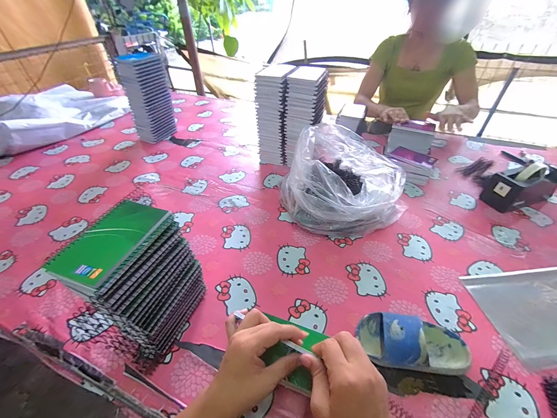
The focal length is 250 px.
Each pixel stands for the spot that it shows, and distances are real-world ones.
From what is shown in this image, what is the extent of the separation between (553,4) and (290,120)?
151.7 centimetres

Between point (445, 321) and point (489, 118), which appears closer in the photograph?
point (445, 321)

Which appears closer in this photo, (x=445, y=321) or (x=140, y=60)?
(x=445, y=321)

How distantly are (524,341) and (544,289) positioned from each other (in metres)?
0.14

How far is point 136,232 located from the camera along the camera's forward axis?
325mm

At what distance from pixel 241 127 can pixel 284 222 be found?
64.1cm

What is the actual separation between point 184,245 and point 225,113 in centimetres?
102.5

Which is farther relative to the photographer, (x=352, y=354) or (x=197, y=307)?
(x=197, y=307)

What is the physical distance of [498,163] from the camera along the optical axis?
0.87 metres

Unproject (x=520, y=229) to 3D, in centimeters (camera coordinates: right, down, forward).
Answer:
(63.3, 5.3, 64.3)

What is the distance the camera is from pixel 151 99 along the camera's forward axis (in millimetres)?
907

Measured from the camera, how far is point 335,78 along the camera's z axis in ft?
5.34

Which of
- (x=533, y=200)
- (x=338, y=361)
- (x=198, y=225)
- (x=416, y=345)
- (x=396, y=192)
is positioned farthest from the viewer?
(x=533, y=200)

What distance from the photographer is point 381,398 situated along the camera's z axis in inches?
9.36

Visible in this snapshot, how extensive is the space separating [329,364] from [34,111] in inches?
62.44

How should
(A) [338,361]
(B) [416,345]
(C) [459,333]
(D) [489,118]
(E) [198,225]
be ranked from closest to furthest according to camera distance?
(A) [338,361], (B) [416,345], (C) [459,333], (E) [198,225], (D) [489,118]

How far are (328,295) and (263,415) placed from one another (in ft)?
0.74

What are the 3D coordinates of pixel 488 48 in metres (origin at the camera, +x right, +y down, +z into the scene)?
(1.100, -0.843, 1.289)

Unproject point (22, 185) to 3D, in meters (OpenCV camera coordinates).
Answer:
(-0.812, -0.074, 0.779)

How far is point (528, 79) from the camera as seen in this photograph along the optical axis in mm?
1322

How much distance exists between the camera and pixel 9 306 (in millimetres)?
472

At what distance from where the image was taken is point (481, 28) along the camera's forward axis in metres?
1.29

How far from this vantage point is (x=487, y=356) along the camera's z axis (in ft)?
1.36
